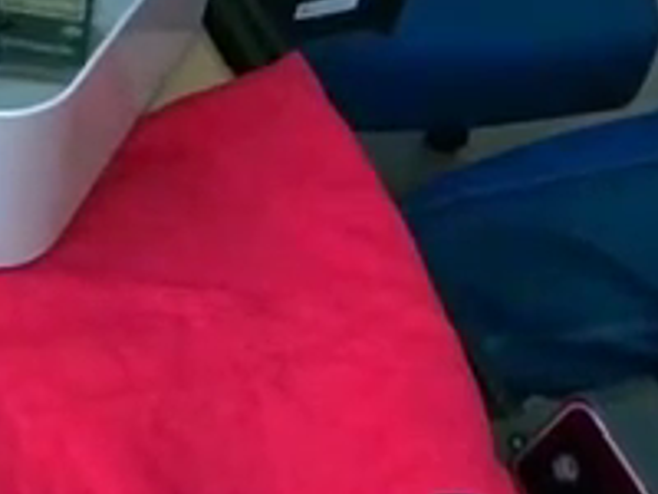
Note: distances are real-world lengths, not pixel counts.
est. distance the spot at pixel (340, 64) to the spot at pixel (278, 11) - 208 mm.
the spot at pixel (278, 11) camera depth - 720 mm.
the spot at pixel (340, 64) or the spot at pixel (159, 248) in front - The spot at pixel (159, 248).
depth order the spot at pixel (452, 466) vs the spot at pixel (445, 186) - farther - The spot at pixel (445, 186).
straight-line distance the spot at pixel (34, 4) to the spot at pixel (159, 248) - 99 mm.
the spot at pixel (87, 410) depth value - 324 mm.
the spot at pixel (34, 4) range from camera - 378 mm.
